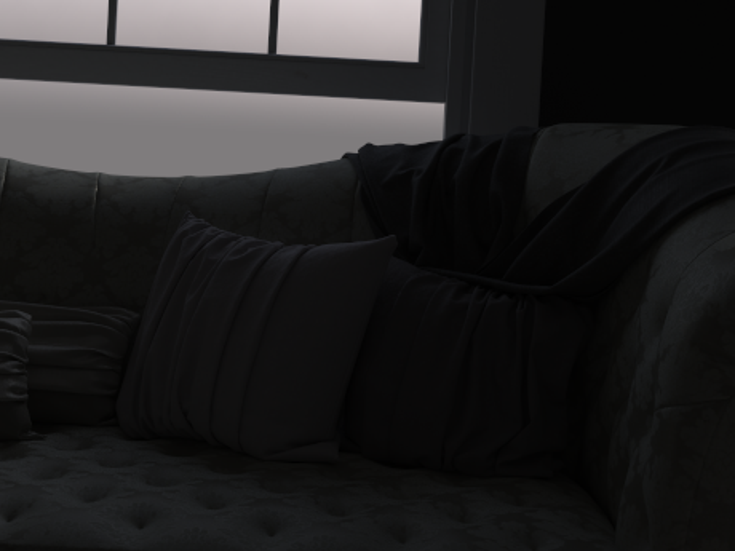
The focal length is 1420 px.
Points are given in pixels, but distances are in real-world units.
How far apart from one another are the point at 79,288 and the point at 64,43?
90 centimetres

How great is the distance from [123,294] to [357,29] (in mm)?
1061

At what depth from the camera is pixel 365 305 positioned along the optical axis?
9.16ft

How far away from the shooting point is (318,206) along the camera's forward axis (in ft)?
10.3

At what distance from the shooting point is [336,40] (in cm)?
374

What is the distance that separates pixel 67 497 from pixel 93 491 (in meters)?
0.07

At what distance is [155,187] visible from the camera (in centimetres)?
325

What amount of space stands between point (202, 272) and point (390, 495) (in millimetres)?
638

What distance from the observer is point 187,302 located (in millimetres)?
2848

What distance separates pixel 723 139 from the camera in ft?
8.86

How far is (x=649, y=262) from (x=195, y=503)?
92 cm

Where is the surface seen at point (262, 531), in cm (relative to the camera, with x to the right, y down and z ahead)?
(-17, 41, 232)

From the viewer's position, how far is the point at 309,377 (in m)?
2.73

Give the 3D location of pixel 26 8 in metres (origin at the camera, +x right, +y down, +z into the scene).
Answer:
(-0.90, -0.71, 3.73)

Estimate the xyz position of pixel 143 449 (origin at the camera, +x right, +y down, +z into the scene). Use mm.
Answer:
(-428, 331, 2742)

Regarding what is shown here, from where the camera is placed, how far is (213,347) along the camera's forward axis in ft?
9.09

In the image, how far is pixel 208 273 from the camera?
9.39 feet

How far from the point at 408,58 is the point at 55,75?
934 mm
